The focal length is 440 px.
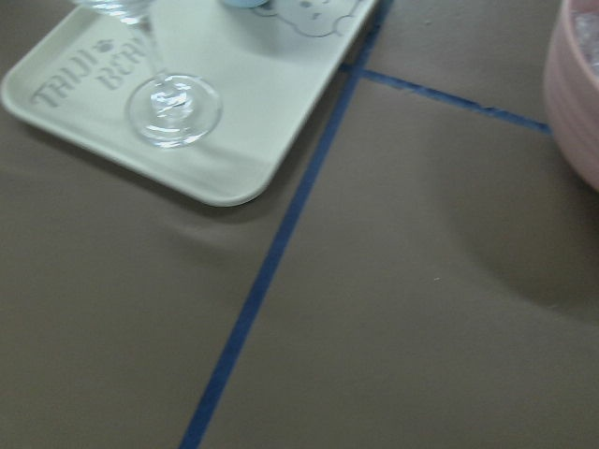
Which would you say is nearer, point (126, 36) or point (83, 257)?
point (83, 257)

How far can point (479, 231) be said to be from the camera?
29.0cm

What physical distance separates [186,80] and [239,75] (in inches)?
1.62

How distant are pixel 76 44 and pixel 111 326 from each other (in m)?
0.246

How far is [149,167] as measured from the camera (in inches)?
12.09

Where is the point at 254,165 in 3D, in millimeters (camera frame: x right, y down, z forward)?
(-33, -44, 310)

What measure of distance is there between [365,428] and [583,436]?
0.120 metres

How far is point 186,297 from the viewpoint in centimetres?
27.0

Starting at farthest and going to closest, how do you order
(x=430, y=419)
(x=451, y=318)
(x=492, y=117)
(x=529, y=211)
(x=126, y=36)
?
1. (x=126, y=36)
2. (x=492, y=117)
3. (x=529, y=211)
4. (x=451, y=318)
5. (x=430, y=419)

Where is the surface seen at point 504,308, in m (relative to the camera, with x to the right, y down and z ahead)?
(0.126, 0.050, 0.268)

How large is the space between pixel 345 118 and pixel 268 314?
0.161 meters

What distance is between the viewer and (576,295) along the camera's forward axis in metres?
0.271

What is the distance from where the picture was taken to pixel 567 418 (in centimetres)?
24.1

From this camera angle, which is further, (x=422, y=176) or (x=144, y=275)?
(x=422, y=176)

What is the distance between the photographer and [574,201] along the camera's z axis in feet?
0.986

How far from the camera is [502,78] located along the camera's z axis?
351 mm

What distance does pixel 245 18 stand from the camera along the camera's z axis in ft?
1.233

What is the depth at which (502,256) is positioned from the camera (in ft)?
0.927

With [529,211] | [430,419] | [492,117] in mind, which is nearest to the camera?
[430,419]

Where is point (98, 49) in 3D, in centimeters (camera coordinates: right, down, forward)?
(-16.7, -14.8, 36.0)

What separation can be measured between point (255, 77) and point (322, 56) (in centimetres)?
5.9

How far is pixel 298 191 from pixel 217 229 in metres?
0.061

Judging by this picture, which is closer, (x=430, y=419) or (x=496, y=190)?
(x=430, y=419)
